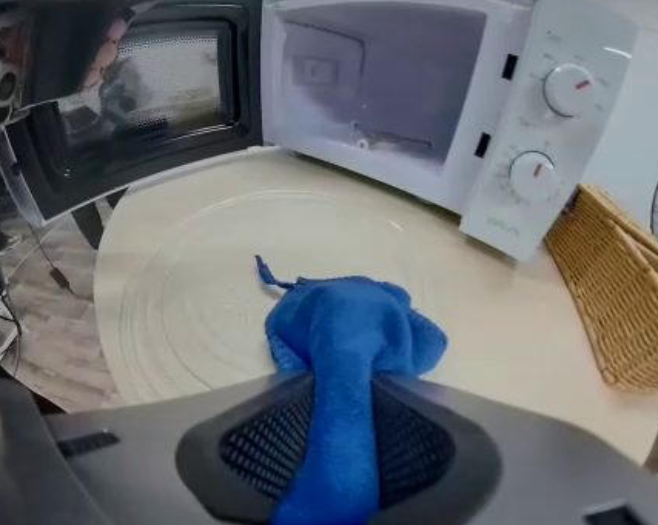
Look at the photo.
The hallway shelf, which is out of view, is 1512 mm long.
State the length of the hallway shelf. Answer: The hallway shelf is 1512 mm long.
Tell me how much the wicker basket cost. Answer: I can't tell what the basket cost from a photo.
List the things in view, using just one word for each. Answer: Microwave, cloth, plate, basket, table, gripper, floor, cable
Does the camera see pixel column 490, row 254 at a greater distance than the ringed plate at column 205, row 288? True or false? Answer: true
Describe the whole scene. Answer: A white microwave stands on a pale table with its door wide open, and a clear ringed glass plate lies in front of it. A gripper holds a blue cloth over the plate. A woven basket is on the right, and a wood-look floor with some cables shows on the left.
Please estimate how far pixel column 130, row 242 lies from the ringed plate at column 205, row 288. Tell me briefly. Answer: Approximately 4.7 inches.
